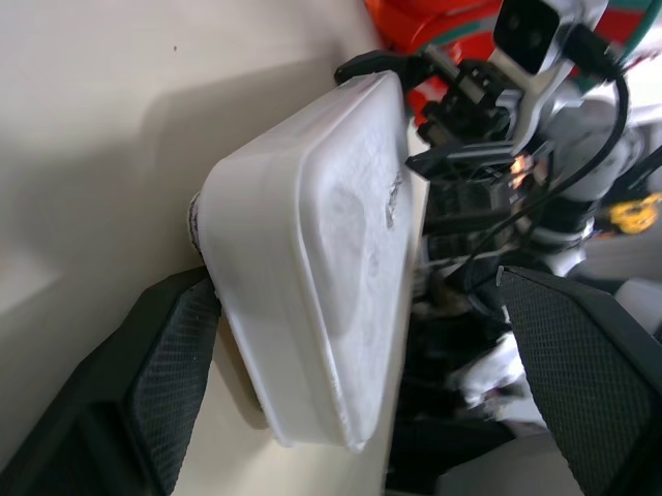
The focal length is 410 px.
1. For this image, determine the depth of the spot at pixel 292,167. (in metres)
Maybe 0.078 metres.
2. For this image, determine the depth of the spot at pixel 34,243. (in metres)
Maybe 0.066 metres.
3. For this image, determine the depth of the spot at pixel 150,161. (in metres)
Maybe 0.088 metres.
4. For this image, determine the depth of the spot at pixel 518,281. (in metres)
Maybe 0.092 metres.
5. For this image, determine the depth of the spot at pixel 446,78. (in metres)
Maybe 0.255 metres.
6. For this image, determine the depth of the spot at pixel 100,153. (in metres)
Maybe 0.078 metres.
